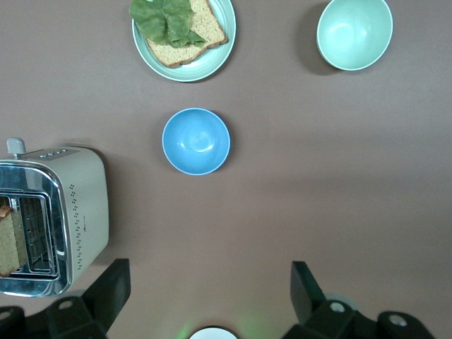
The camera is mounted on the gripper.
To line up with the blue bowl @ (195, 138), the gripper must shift left.
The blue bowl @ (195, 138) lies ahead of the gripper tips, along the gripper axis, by 43.0 centimeters.
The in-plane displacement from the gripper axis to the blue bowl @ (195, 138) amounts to 6.1 centimeters left and 9.8 centimeters up.
